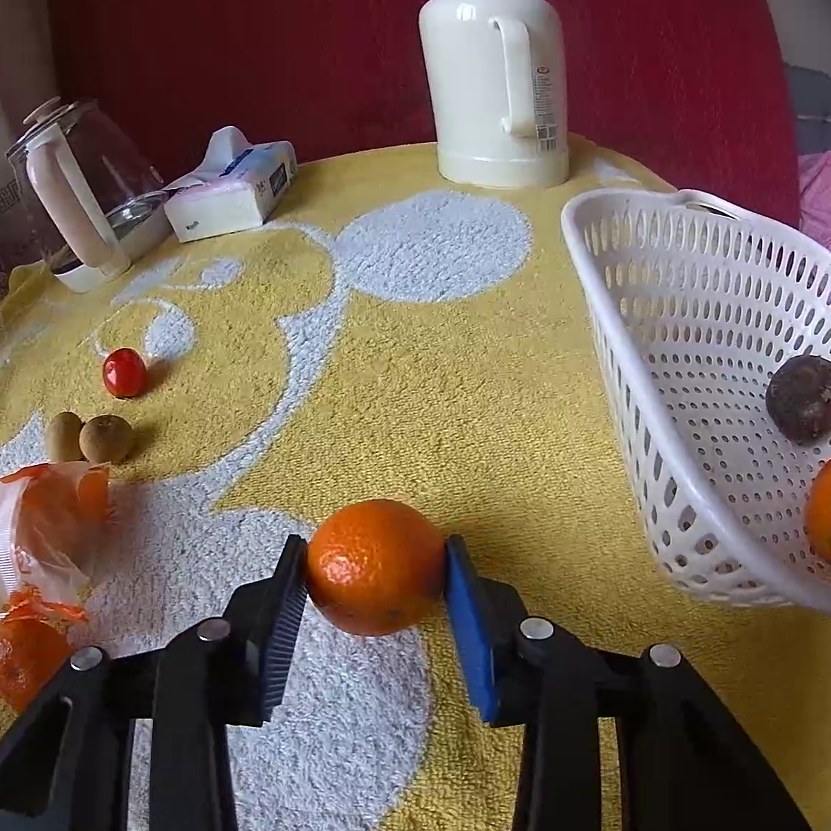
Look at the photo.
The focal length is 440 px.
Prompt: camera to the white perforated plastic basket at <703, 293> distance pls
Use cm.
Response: The white perforated plastic basket at <703, 293> sits about 14.5 cm away.

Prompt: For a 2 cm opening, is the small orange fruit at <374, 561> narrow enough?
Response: no

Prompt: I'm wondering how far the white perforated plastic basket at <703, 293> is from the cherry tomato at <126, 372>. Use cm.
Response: I'd say 29.4 cm.

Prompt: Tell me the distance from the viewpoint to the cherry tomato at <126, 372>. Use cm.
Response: Close to 21.1 cm.

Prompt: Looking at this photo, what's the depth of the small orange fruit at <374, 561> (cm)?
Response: It's 10.1 cm away.

